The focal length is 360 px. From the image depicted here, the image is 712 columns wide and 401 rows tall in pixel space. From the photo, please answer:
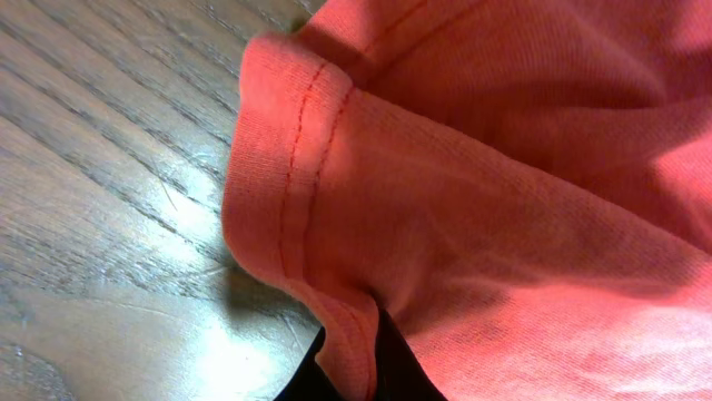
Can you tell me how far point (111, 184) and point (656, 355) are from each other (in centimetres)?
15.9

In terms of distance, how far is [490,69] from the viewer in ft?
0.263

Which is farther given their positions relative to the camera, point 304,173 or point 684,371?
point 684,371

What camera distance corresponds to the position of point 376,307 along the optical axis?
0.296ft

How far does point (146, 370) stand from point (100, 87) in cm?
7.2

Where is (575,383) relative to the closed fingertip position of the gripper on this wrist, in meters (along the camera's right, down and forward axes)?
(0.068, 0.022, 0.015)

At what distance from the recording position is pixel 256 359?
98mm

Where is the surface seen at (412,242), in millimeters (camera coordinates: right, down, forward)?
(13, 10, 89)

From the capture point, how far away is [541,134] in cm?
8.5

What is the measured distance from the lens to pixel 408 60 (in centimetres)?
8.0

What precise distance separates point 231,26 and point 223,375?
0.088 metres

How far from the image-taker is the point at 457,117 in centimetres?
8.3

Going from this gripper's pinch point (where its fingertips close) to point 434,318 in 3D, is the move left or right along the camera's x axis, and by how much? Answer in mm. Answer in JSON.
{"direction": "right", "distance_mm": 21}

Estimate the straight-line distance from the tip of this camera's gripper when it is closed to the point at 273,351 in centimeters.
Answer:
2.4

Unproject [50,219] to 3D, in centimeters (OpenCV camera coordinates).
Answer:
(-7.0, 0.4, 8.1)

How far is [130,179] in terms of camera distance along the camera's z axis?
8.1 cm

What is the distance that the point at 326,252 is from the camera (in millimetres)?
87

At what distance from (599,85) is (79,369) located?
0.147 m

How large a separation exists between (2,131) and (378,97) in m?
0.080

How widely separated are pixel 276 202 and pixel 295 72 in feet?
0.092

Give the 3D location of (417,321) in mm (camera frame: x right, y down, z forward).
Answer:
(15, 32, 95)

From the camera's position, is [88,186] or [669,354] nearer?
[88,186]

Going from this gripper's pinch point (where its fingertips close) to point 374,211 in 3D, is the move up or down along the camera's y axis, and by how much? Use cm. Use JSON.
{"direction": "up", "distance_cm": 3.1}

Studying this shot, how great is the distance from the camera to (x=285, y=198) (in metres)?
0.082

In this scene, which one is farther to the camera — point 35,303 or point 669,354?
point 669,354
